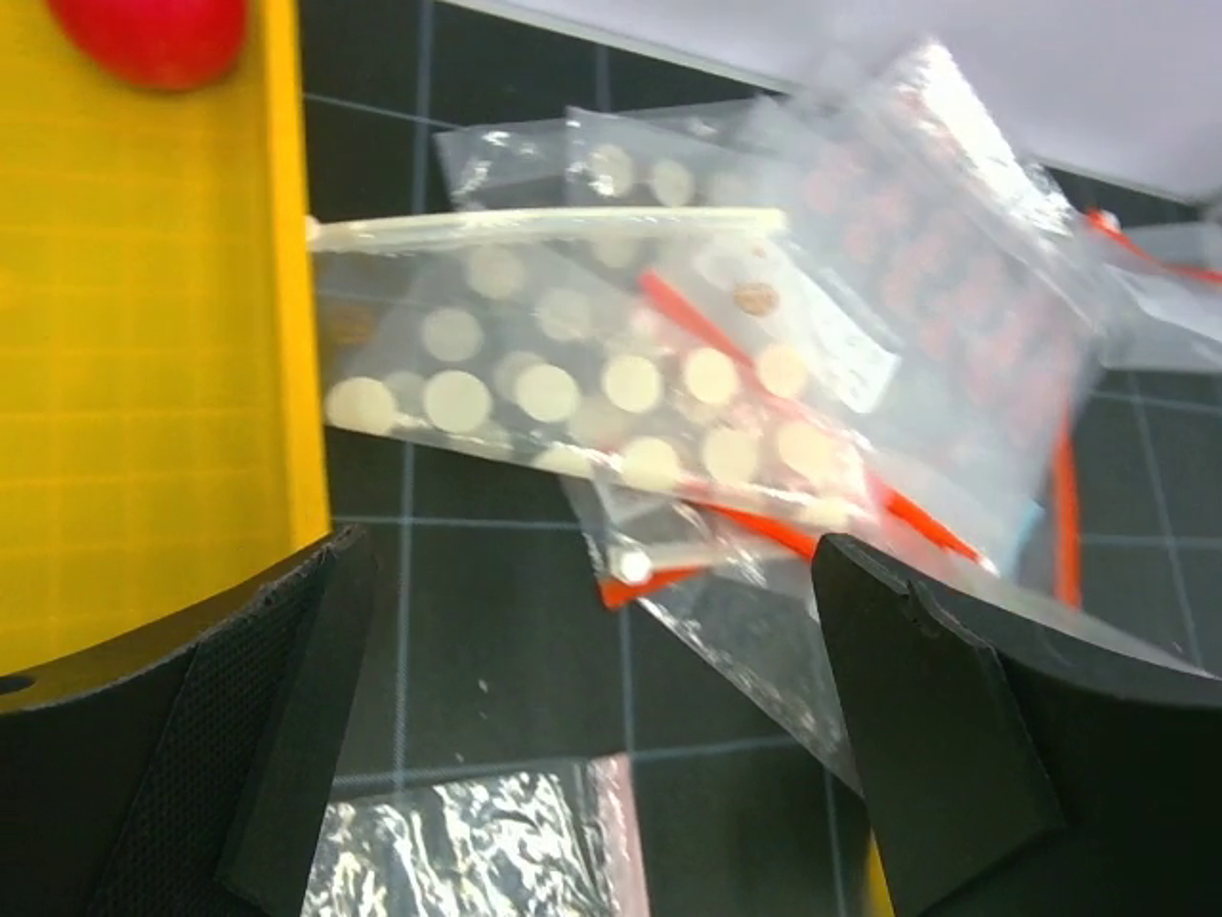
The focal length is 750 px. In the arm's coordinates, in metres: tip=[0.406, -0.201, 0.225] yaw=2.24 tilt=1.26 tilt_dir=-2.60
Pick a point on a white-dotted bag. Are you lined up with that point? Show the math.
White-dotted bag: at (573, 392)
Where the gripper would land, going straight down: (431, 655)
Gap right in the picture ≈ 0.050 m
Gap up in the picture ≈ 0.118 m
Picture right, in the arm's axes = (cos(yaw), sin(yaw)) = (cos(2.24), sin(2.24)) = (-0.620, 0.784)
Picture up, in the arm's axes = (-sin(yaw), cos(yaw)) = (-0.784, -0.620)
Move = gap right * picture right + gap up * picture up = 0.050 * (-0.620, 0.784) + 0.118 * (-0.784, -0.620) = (-0.124, -0.034) m
Goal = tip + move = (0.406, -0.201) + (-0.124, -0.034) = (0.282, -0.235) m
Distance to move = sqrt((-0.124)^2 + (-0.034)^2) = 0.129 m
Lined up (within 0.02 m)? 0.129 >= 0.02, so no
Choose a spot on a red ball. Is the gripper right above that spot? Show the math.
Red ball: at (153, 29)
Where the gripper would land, going straight down: (431, 655)
Gap right in the picture ≈ -0.142 m
Gap up in the picture ≈ 0.238 m
Picture right, in the arm's axes = (cos(yaw), sin(yaw)) = (cos(2.24), sin(2.24)) = (-0.620, 0.784)
Picture up, in the arm's axes = (-sin(yaw), cos(yaw)) = (-0.784, -0.620)
Move = gap right * picture right + gap up * picture up = -0.142 * (-0.620, 0.784) + 0.238 * (-0.784, -0.620) = (-0.099, -0.259) m
Goal = tip + move = (0.406, -0.201) + (-0.099, -0.259) = (0.307, -0.460) m
Distance to move = sqrt((-0.099)^2 + (-0.259)^2) = 0.277 m
Lined up (within 0.02 m)? 0.277 >= 0.02, so no
